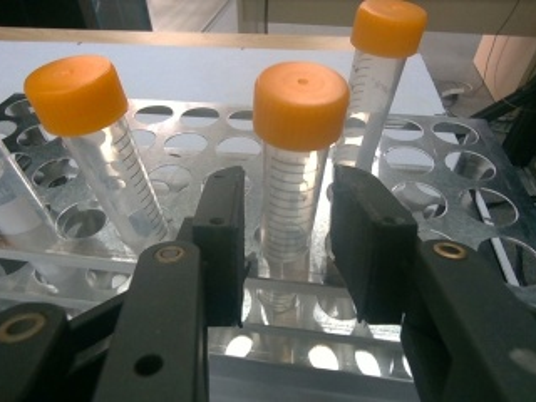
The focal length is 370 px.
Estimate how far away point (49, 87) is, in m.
0.08
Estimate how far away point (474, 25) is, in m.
1.32
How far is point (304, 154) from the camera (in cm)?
7.7
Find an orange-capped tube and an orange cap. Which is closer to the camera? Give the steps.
Orange-capped tube: at (389, 20), depth ≈ 10.4 cm
Orange cap: at (74, 91), depth ≈ 7.9 cm
Depths: 7.9 < 10.4
Closer: orange cap
